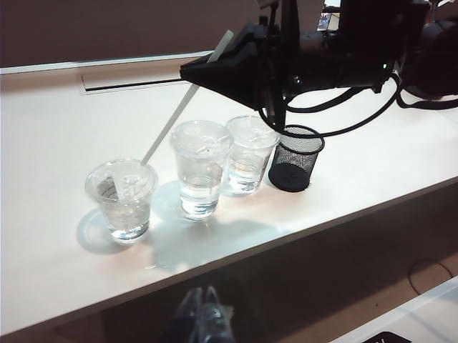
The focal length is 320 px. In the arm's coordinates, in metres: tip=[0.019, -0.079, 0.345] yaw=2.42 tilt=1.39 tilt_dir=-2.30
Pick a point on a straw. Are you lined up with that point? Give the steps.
Straw: pixel (223, 43)
Spot straight below the gripper: below the image
Gap right in the image ≈ -0.005 m
Gap up in the image ≈ 0.282 m
Image right, in the arm's axes = (cos(yaw), sin(yaw)) = (cos(2.42), sin(2.42)) = (-0.751, 0.661)
Image up, in the arm's axes = (-sin(yaw), cos(yaw)) = (-0.661, -0.751)
Move = gap right * image right + gap up * image up = -0.005 * (-0.751, 0.661) + 0.282 * (-0.661, -0.751) = (-0.183, -0.215) m
New position = tip + move = (0.019, -0.079) + (-0.183, -0.215) = (-0.164, -0.294) m
Distance to move = sqrt((-0.183)^2 + (-0.215)^2) = 0.282 m
Lined up (within 0.02 m)? 0.282 >= 0.02, so no
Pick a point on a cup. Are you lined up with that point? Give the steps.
Cup: pixel (122, 185)
Spot straight below the gripper: below the image
Gap right in the image ≈ -0.141 m
Gap up in the image ≈ 0.295 m
Image right, in the arm's axes = (cos(yaw), sin(yaw)) = (cos(2.42), sin(2.42)) = (-0.751, 0.661)
Image up, in the arm's axes = (-sin(yaw), cos(yaw)) = (-0.661, -0.751)
Move = gap right * image right + gap up * image up = -0.141 * (-0.751, 0.661) + 0.295 * (-0.661, -0.751) = (-0.089, -0.315) m
New position = tip + move = (0.019, -0.079) + (-0.089, -0.315) = (-0.070, -0.394) m
Distance to move = sqrt((-0.089)^2 + (-0.315)^2) = 0.327 m
Lined up (within 0.02 m)? 0.327 >= 0.02, so no
